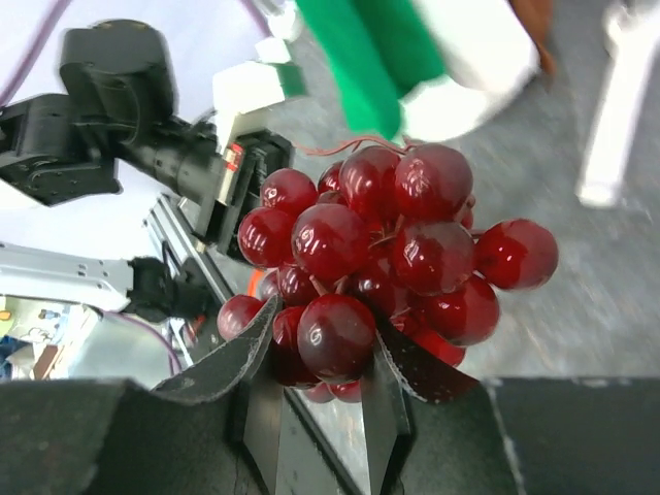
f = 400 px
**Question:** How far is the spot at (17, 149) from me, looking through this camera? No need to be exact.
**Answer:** 12 in

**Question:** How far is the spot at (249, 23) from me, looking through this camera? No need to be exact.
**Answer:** 30 in

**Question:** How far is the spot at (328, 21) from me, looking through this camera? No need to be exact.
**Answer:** 7 in

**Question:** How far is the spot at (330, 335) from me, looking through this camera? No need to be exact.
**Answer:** 4 in

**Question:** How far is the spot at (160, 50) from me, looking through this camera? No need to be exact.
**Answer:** 11 in

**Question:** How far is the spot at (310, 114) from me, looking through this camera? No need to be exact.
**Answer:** 26 in

